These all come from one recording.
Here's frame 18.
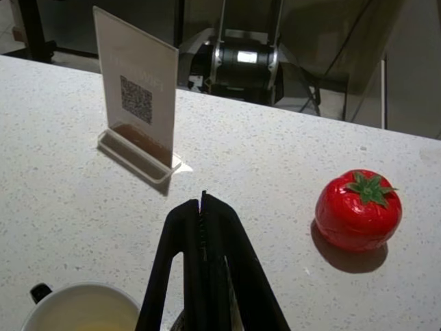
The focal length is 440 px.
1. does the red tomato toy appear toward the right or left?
Right.
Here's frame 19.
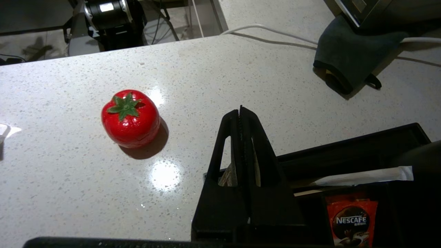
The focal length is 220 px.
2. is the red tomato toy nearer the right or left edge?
Left.
